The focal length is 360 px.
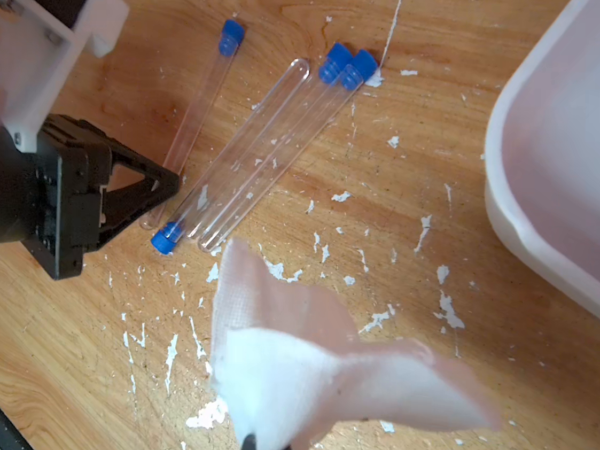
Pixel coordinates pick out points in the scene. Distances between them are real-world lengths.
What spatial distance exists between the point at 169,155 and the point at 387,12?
18.3 cm

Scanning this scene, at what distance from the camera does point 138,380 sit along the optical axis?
247 mm

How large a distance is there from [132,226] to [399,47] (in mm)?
228

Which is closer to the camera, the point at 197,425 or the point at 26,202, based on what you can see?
the point at 26,202

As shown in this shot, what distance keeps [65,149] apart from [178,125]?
0.402 feet

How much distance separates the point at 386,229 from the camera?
0.732 feet

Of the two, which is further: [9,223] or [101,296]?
[101,296]

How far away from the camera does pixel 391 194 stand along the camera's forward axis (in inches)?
8.94

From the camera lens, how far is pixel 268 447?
8.0 cm

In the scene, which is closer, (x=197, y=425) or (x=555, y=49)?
(x=555, y=49)

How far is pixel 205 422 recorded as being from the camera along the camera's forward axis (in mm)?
226

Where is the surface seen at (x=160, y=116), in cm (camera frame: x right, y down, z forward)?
(-11.8, -8.4, 29.5)

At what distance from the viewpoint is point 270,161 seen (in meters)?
0.255

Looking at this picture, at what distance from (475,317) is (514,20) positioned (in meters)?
0.163

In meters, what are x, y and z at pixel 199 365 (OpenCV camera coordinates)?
(-0.070, 0.090, 0.236)

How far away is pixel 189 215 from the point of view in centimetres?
26.5

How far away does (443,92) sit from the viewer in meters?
0.232
